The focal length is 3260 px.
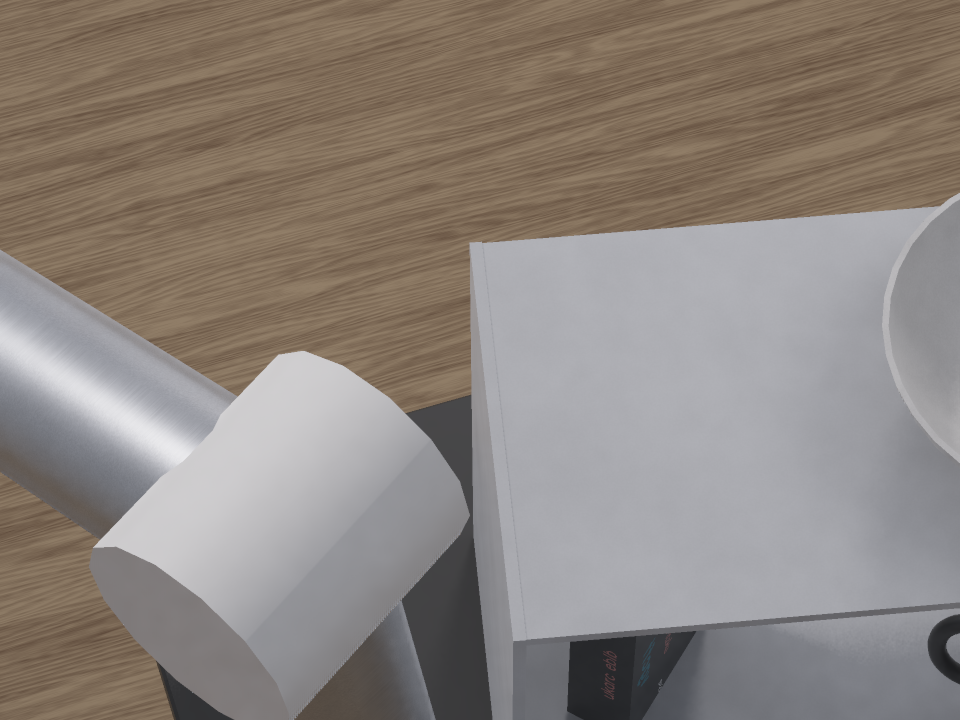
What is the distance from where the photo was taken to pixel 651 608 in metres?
1.466

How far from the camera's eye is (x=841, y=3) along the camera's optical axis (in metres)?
2.984

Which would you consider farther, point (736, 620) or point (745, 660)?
point (745, 660)

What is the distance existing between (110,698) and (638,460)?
3.934 feet

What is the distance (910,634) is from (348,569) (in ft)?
2.052

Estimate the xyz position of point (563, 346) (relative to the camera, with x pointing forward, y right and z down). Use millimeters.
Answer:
(1538, 39, -6)

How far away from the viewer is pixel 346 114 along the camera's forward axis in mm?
2922

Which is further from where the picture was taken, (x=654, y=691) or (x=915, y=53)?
(x=915, y=53)

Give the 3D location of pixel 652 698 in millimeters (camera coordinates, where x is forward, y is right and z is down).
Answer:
(1756, 93, 182)

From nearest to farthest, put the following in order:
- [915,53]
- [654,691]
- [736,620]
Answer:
[736,620]
[654,691]
[915,53]

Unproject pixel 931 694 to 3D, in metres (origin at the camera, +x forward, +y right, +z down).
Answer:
(1.764, 0.245, 0.181)

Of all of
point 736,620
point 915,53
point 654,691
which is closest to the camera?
point 736,620

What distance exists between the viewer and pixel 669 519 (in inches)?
58.66

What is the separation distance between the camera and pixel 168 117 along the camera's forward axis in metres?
2.921

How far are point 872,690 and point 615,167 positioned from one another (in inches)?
46.54

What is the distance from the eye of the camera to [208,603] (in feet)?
3.947

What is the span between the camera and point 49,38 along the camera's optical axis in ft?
9.735

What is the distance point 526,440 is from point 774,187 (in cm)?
140.0

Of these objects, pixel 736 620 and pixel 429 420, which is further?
pixel 429 420

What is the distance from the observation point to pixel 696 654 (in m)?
1.777

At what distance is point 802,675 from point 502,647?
10.23 inches

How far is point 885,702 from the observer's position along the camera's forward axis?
1762 mm

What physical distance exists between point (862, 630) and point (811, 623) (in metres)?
0.028
